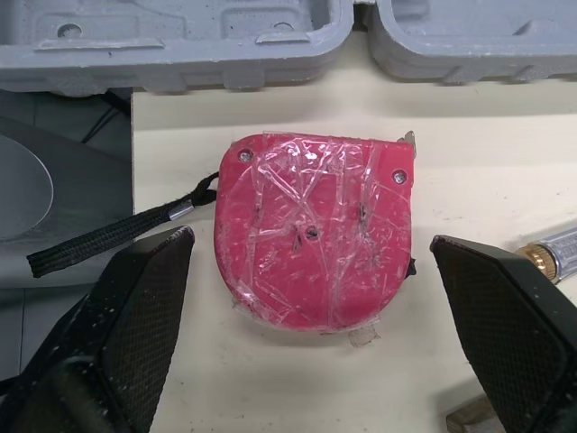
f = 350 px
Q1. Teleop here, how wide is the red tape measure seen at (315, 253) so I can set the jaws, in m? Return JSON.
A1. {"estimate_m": 0.053}

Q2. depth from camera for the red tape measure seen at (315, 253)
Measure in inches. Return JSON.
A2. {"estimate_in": 3.6}

